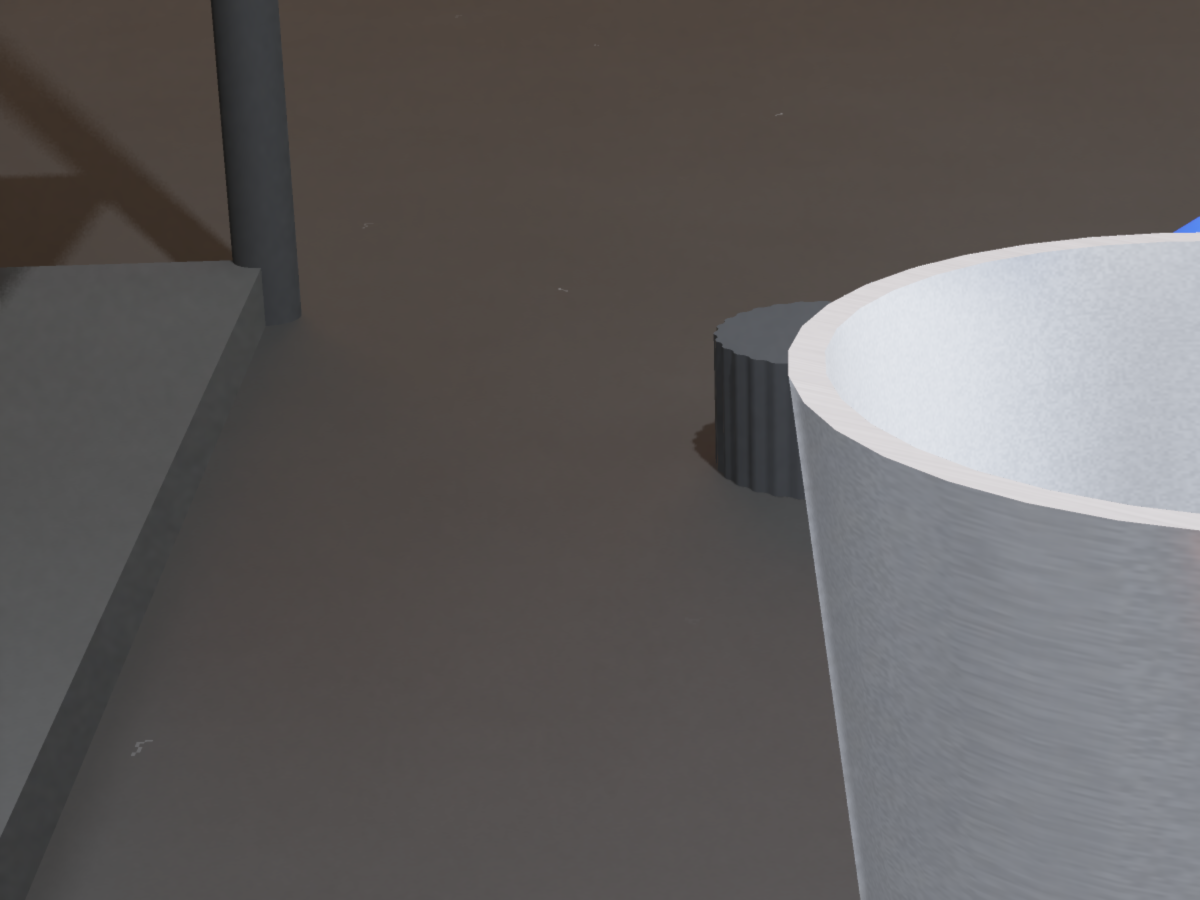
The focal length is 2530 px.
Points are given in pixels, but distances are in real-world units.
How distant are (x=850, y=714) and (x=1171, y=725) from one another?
3.4 centimetres

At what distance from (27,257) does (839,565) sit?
43.4cm

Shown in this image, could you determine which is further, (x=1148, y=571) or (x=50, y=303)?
(x=50, y=303)

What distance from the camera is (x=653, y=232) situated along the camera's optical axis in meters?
0.602

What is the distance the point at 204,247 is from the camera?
0.602 m

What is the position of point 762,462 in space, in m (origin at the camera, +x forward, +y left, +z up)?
(0.436, -0.028, -0.002)

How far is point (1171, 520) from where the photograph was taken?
17.0 cm

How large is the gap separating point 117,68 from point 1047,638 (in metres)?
0.675

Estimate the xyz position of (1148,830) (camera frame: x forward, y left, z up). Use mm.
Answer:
(181, -39, -27)

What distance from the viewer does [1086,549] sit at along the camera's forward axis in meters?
0.173

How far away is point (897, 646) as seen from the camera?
0.626 feet

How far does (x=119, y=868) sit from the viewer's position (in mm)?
320

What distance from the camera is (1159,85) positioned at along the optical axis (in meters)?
0.739

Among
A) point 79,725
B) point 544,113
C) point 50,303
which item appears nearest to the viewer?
point 79,725

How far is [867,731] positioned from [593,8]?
709mm

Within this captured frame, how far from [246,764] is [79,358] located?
0.155 m

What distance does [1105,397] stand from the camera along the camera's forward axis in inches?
9.37

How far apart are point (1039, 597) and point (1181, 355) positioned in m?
0.068

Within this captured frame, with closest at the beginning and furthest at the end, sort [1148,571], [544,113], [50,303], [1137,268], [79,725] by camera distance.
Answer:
[1148,571] < [1137,268] < [79,725] < [50,303] < [544,113]

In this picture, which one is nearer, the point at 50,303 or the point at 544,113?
the point at 50,303

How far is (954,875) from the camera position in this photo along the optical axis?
0.639ft

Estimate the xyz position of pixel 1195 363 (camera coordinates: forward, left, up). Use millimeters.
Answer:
(238, -56, 8)
